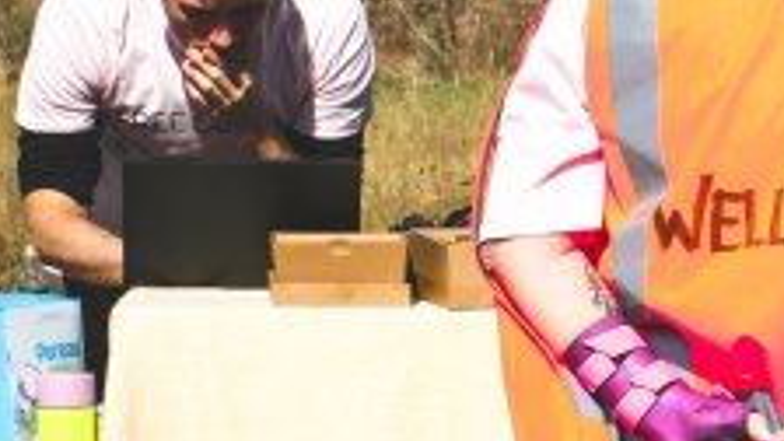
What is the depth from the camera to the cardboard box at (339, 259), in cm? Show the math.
Edges: (270, 258), (407, 258)
Real span parallel to the image plane ≈ 21.1 cm
Span in pixels = 407 − 270 = 137 px
Focal length ≈ 3060 px
Depth = focal length × real span ÷ span in pixels = 3060 × 21.1 ÷ 137 = 471.3 cm
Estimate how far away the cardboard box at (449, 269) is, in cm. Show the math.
Edges: (411, 283), (488, 283)
Real span parallel to the image plane ≈ 12.1 cm
Span in pixels = 488 − 411 = 77 px
Depth = focal length × real span ÷ span in pixels = 3060 × 12.1 ÷ 77 = 480.9 cm
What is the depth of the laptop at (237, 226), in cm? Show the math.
Edges: (122, 225), (360, 224)
Real span parallel to the image plane ≈ 38.1 cm
Span in pixels = √((360 − 122)² + (225 − 224)²) = 238 px
Depth = focal length × real span ÷ span in pixels = 3060 × 38.1 ÷ 238 = 489.9 cm
